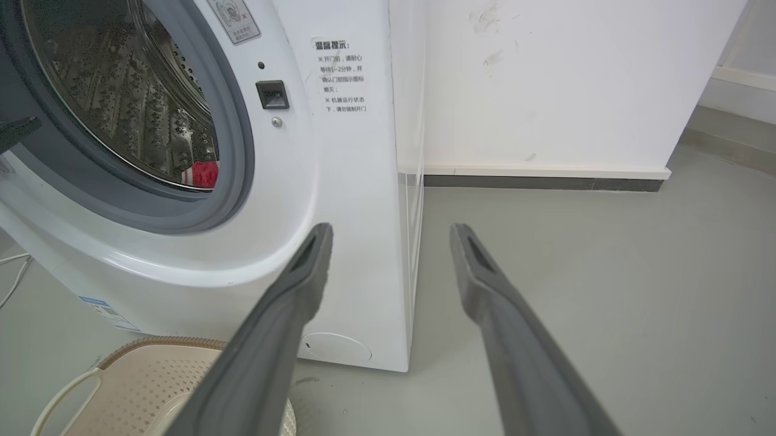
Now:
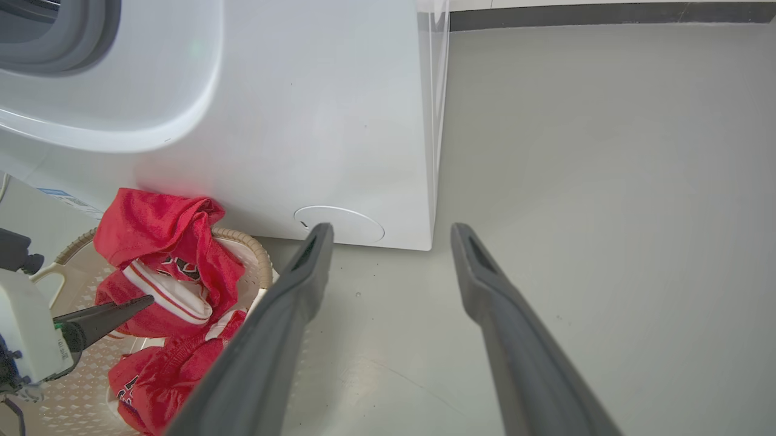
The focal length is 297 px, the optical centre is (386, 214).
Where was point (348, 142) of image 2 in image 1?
[354, 296]
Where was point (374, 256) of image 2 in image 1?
[360, 374]
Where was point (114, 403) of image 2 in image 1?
out of view
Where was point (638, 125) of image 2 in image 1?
[565, 270]
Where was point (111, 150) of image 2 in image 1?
[179, 284]
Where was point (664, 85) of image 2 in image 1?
[583, 239]
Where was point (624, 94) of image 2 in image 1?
[554, 245]
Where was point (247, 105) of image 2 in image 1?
hidden
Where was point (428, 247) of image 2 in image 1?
[405, 368]
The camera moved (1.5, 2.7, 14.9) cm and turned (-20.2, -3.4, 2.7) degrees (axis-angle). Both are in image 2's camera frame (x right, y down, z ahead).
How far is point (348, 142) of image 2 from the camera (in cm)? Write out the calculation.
Match in image 1: (354, 296)
Lens distortion: small
With the camera's turn undone = (354, 296) rotated by (20.2, 3.4, -2.7) degrees = (374, 190)
Disparity in y = 190 − 142 = 48 px
Pixels from centre = 190 − 214 = -24 px
Depth = (focal length × move down − pixels from centre × move ahead) / disparity = (297 × 2.7 − (-24) × 14.9) / 48 = (801.9 − (-357.6)) / 48 = 1159.5 / 48 = 24.2 cm
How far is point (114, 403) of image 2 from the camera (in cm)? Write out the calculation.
Match in image 1: out of view, so can't triangulate
Estimated depth ≈ 36.3 cm
